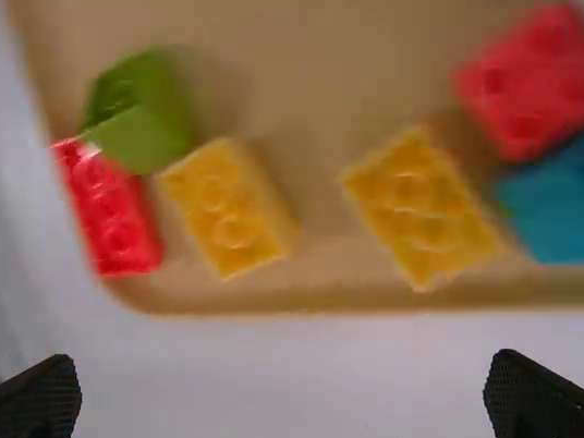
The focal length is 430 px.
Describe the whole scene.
Several studded toy bricks in red, green, yellow and teal blue lie on a brown tray with a rounded corner. The tray rests on a pale surface, and the whole view is out of focus. Two black gripper fingers reach in at the lower left and lower right.
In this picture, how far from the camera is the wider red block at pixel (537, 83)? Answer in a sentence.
It's 12 cm away.
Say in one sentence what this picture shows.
A blurry view from above of colourful toy bricks on a brown tray, with dark gripper fingers at the bottom corners.
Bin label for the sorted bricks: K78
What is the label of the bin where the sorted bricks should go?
The sorted bricks should go in bin K78.
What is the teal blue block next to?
A red block
